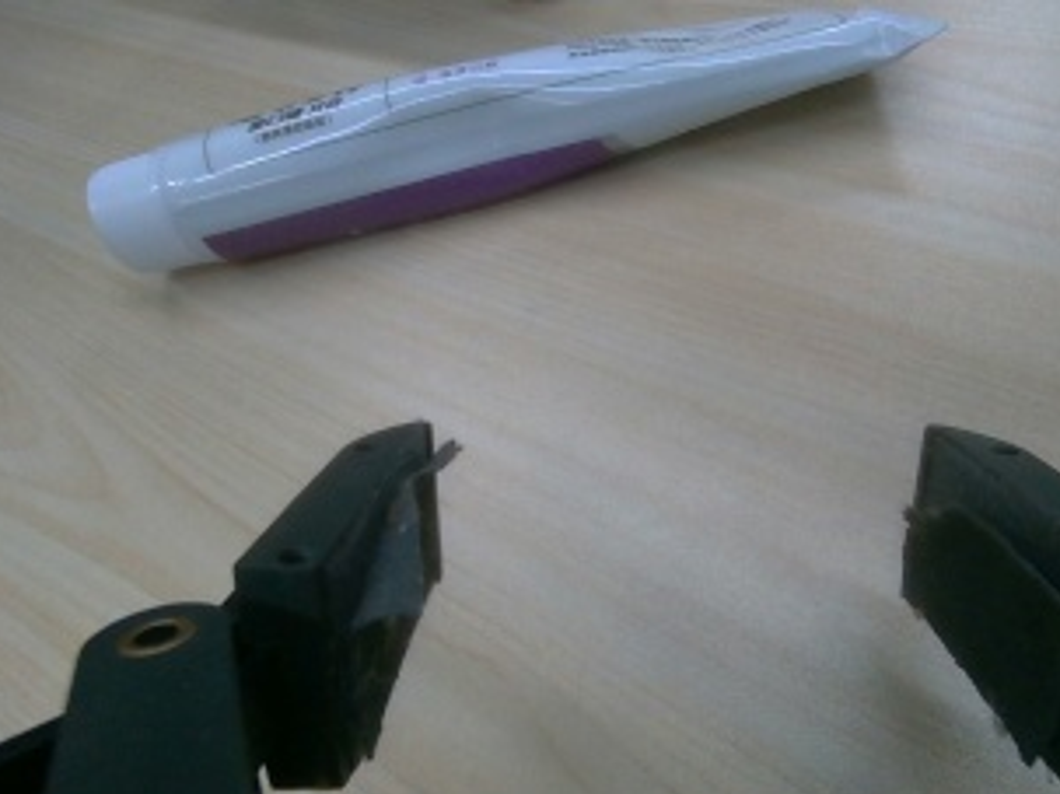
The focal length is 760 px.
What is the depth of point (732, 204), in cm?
17.4
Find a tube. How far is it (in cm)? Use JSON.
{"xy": [512, 134], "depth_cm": 17.3}
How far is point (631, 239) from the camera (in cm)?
17.5
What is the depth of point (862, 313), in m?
0.152
